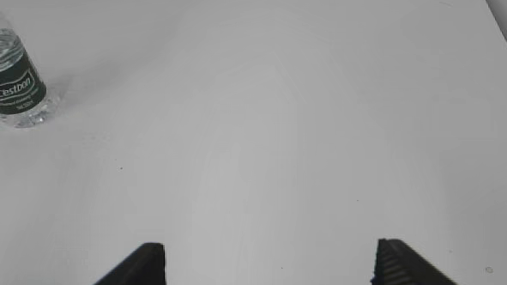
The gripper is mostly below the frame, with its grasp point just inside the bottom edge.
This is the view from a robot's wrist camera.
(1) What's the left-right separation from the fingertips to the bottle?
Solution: Close to 250mm to the left.
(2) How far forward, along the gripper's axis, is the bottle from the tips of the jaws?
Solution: 348mm from the fingertips.
